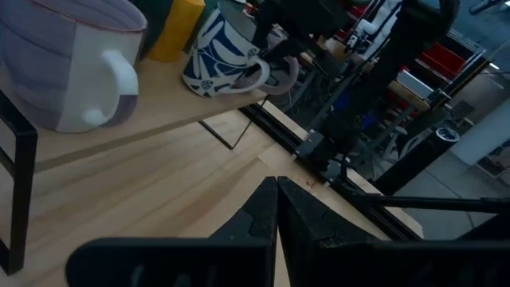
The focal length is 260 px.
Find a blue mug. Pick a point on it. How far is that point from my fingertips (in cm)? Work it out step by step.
Where the fingertips would meet: pixel (280, 191), depth ≈ 11.0 cm
Blue mug: pixel (224, 53), depth ≈ 33.2 cm
Ahead = object depth − fingertip depth = 33.2 − 11.0 = 22.2 cm
Right of the fingertips ≈ -5.2 cm
Down from the fingertips ≈ -13.9 cm
Straight-line distance = √(ahead² + right² + down²) = √(22.2² + (-5.2)² + (-13.9)²) = 26.7 cm
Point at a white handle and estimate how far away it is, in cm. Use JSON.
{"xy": [264, 66], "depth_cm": 36.1}
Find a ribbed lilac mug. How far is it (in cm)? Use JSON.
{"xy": [72, 39], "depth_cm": 15.4}
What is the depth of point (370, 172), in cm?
299.7
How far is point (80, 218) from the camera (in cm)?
31.2
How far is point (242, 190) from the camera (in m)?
0.50
